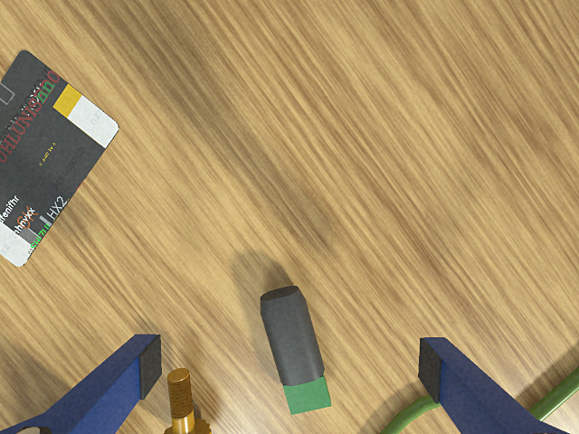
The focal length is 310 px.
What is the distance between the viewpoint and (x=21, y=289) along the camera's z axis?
152 millimetres

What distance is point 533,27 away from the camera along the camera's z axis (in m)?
0.13

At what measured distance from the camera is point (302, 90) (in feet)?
0.44

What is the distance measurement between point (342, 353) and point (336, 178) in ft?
0.28

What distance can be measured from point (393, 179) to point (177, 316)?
0.12 metres

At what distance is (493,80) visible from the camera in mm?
131

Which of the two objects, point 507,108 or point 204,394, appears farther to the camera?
point 204,394

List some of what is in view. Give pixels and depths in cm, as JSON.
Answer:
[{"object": "plug", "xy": [295, 349], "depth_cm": 13.4}, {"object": "bolt", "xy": [183, 405], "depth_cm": 13.9}, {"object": "card", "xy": [42, 151], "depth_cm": 14.2}]

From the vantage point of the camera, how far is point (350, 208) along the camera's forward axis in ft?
0.46

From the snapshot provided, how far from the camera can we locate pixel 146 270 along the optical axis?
14.8 centimetres

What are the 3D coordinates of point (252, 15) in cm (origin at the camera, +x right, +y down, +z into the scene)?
(-1.6, -8.6, 13.2)

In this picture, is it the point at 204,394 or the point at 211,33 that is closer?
the point at 211,33

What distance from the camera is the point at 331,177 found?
0.14m

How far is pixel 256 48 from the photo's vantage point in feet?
0.44

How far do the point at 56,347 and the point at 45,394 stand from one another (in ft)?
0.09

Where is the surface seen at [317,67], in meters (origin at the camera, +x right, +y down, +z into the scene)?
(0.012, -0.064, 0.133)

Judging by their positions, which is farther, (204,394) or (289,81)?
(204,394)

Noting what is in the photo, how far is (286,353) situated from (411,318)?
61mm
